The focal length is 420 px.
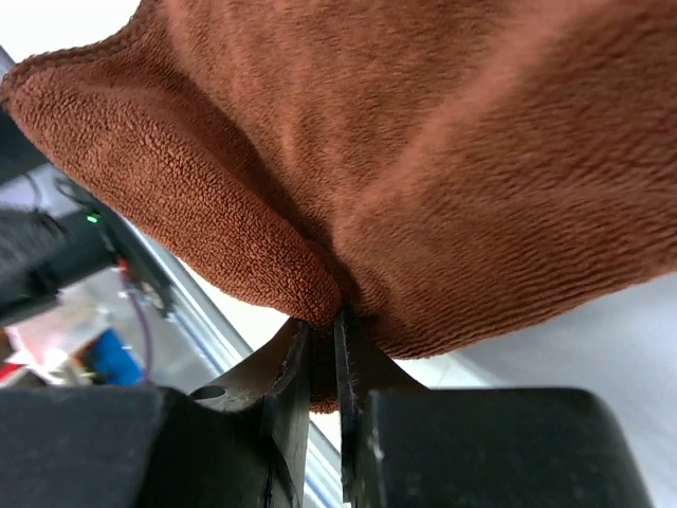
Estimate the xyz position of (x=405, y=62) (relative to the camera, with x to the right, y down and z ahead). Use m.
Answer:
(0.015, -0.044, 0.094)

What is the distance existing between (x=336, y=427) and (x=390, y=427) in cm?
21.9

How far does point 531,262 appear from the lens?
9.3 cm

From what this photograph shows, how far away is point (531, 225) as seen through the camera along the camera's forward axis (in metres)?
0.089

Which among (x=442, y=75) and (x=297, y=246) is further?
(x=297, y=246)

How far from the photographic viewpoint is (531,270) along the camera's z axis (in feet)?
0.306

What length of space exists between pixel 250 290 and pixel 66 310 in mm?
772

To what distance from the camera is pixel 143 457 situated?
36 mm

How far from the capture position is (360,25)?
97 millimetres

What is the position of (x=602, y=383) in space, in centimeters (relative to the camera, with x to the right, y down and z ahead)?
(6.3, 3.1, 10.0)

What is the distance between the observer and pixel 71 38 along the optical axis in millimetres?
253

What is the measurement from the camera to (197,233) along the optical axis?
0.130 metres

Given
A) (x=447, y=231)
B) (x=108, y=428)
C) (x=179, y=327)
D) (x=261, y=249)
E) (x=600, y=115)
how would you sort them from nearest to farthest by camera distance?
(x=108, y=428) → (x=600, y=115) → (x=447, y=231) → (x=261, y=249) → (x=179, y=327)

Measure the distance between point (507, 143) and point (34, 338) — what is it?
0.858 meters

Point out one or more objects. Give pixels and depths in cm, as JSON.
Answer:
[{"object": "cloth", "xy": [423, 159], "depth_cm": 9.9}]

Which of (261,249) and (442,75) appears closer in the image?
(442,75)

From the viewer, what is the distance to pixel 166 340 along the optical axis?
46.5 centimetres

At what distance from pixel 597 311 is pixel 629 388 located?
20 mm
